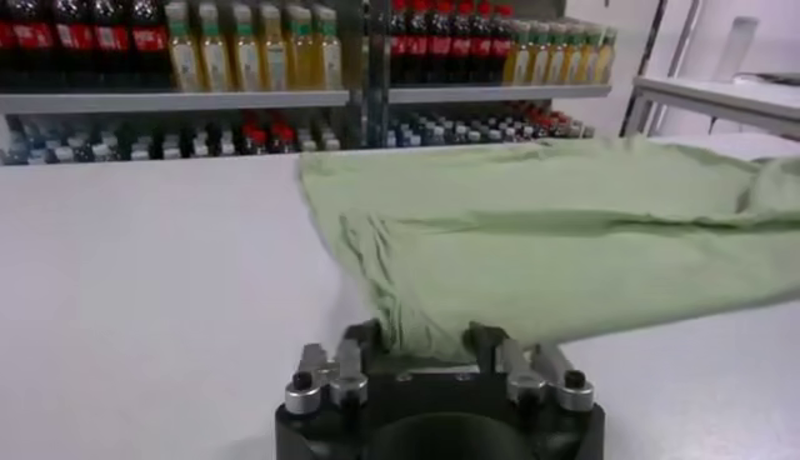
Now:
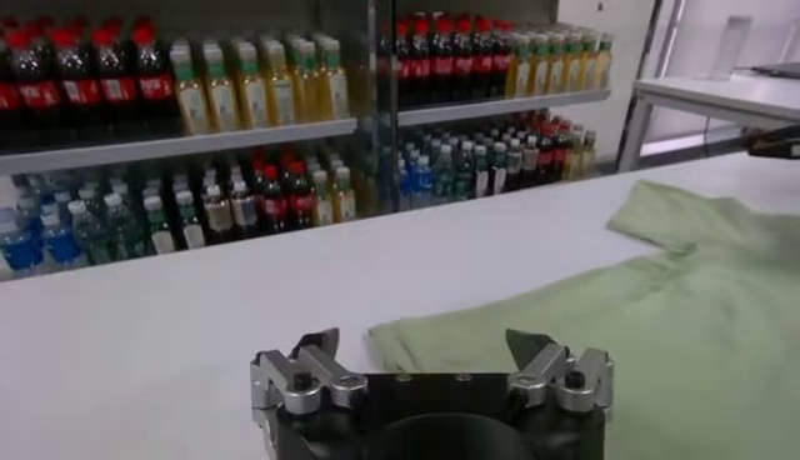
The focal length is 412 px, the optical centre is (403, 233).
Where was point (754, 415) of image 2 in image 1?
[643, 326]
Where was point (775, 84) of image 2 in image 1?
[780, 89]
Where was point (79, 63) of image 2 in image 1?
[73, 8]
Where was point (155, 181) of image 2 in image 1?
[146, 138]
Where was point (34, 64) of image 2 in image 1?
[29, 5]
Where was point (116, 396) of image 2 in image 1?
[14, 261]
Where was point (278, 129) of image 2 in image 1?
[269, 94]
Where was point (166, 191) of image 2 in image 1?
[156, 148]
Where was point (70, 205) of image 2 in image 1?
[58, 151]
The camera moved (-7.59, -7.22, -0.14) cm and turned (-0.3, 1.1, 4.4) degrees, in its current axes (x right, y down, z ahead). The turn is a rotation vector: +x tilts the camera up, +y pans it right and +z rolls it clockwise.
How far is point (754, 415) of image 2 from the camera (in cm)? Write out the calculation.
Same point in image 1: (643, 326)
Lens distortion: small
Without the rotation = (643, 326) rotated by (0.3, -1.1, -4.4) degrees = (639, 305)
Shift in x = 639 - 754 = -115 px
Pixels from centre = 639 - 403 = 236 px
Depth = (focal length · move right - pixels from centre · move ahead) / shift = (412 · (-7.59) - 236 · (-0.14)) / (-115) = (-3127.08 - (-33.04)) / (-115) = -3094.04 / (-115) = 26.9 cm
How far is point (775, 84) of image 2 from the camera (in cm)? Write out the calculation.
Same point in image 1: (780, 89)
Lens distortion: small
Without the rotation = (780, 89) rotated by (0.3, -1.1, -4.4) degrees = (754, 61)
Shift in y = 61 - 84 = -23 px
Pixels from centre = 61 - 233 = -172 px
Depth = (focal length · move down - pixels from centre · move ahead) / shift = (412 · (-7.22) - (-172) · (-0.14)) / (-23) = (-2974.64 - 24.08) / (-23) = -2998.72 / (-23) = 130.4 cm
